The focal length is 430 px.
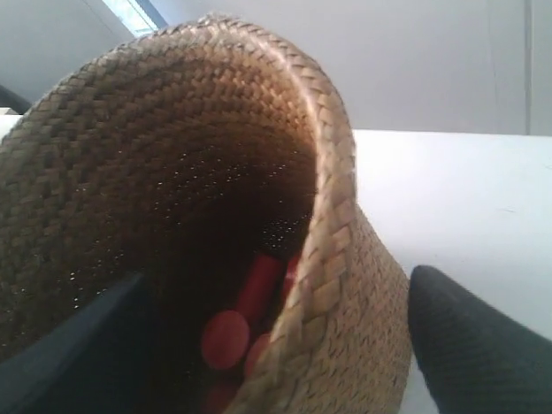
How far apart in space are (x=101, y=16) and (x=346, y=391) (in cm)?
111.6

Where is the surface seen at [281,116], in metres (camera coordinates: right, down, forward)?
(0.003, -0.051, 0.244)

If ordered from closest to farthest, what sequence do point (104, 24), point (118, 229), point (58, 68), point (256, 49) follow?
point (256, 49), point (118, 229), point (104, 24), point (58, 68)

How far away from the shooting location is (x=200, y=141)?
1.031 feet

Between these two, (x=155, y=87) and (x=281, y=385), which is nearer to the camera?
(x=281, y=385)

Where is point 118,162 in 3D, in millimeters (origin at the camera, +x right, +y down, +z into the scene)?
(-114, -33, 316)

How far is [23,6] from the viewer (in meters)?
1.17

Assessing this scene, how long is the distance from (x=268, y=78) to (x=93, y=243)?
19.9 centimetres

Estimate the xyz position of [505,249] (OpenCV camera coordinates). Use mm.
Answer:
(173, 32, 335)

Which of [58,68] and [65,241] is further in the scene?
[58,68]

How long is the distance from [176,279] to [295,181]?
15.0 cm

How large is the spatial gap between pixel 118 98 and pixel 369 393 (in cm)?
23.0

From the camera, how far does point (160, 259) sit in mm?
380

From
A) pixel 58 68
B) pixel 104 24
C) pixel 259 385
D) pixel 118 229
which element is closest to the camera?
pixel 259 385

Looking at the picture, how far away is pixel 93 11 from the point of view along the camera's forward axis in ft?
3.44

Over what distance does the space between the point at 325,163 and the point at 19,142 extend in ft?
0.76

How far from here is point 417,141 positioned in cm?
41.8

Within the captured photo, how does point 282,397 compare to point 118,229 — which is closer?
point 282,397

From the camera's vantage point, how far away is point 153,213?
357mm

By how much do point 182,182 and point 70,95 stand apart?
0.10 m

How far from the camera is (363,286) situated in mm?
198

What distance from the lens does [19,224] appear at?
0.953 ft

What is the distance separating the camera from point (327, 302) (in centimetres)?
12.0
